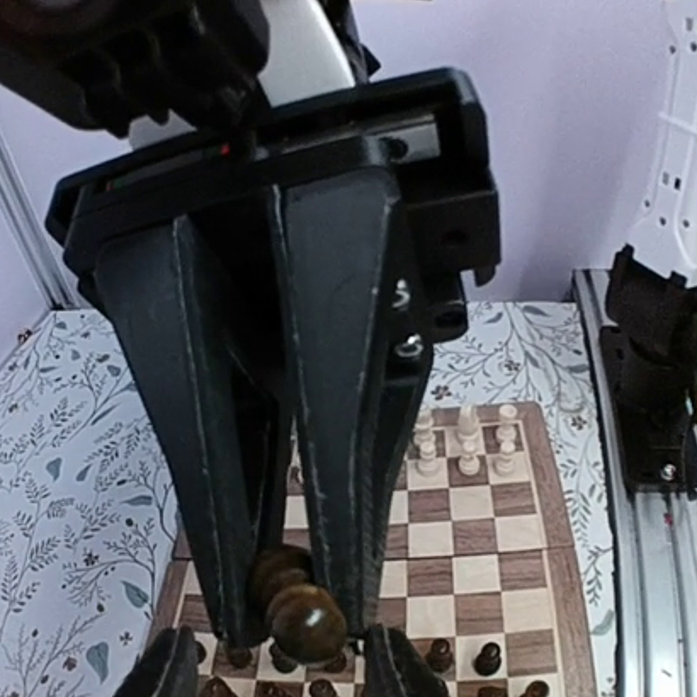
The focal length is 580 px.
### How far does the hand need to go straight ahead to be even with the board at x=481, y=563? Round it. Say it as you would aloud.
twenty centimetres

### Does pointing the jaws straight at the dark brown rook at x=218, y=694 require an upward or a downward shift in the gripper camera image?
down

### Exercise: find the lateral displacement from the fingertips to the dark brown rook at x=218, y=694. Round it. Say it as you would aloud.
left: four centimetres

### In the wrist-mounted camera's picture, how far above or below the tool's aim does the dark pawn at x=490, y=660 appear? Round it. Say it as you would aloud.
down: twenty centimetres

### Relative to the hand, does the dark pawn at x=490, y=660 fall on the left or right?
right

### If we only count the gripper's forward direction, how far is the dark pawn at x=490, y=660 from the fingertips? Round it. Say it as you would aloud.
thirteen centimetres

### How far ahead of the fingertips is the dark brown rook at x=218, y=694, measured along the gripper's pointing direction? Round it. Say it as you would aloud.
thirteen centimetres

